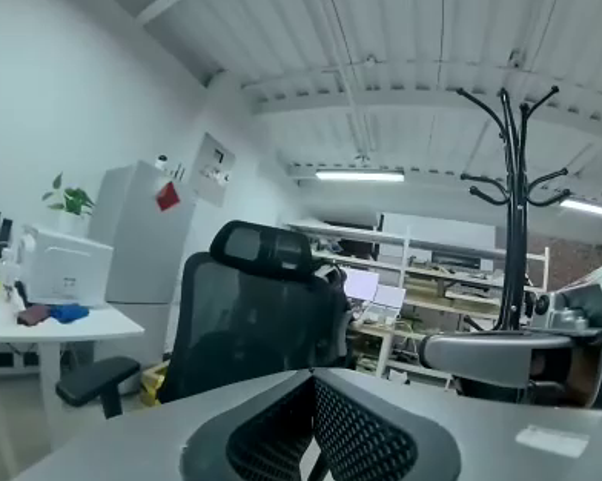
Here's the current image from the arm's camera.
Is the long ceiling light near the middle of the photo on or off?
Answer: Switched on
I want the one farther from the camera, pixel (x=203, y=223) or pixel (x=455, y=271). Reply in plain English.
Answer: Pixel (x=455, y=271) lies farther out.
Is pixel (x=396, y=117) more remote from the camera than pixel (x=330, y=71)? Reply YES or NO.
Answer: YES
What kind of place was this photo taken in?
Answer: It was taken indoors, in a white-walled office or workshop with desks, chairs and shelves.
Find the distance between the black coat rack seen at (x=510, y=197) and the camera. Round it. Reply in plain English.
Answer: It's about 0.5 metres away.
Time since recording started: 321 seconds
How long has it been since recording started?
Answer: It has been 321 seconds since recording started.
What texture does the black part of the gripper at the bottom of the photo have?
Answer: It has a mesh-like pattern of small holes.
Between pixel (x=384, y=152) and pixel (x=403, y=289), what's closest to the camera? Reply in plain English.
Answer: Pixel (x=403, y=289), by the look of it.
